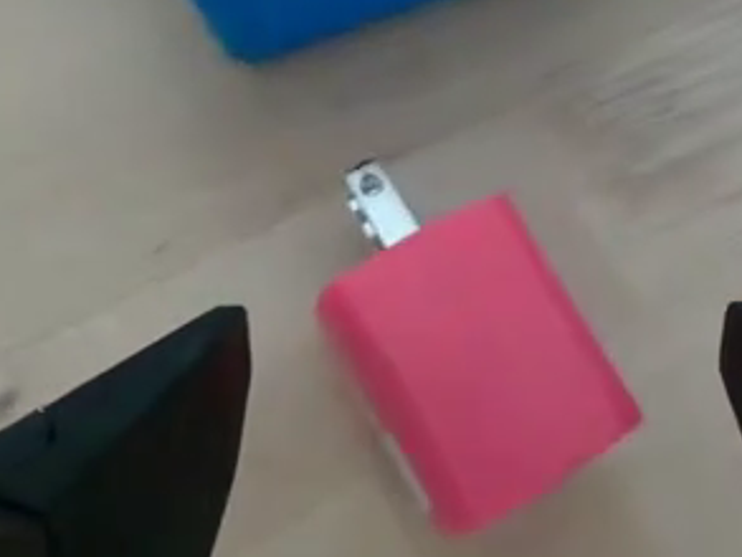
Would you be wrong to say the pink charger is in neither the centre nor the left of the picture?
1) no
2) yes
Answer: 1
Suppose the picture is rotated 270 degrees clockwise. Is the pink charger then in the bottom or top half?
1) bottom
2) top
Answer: 2
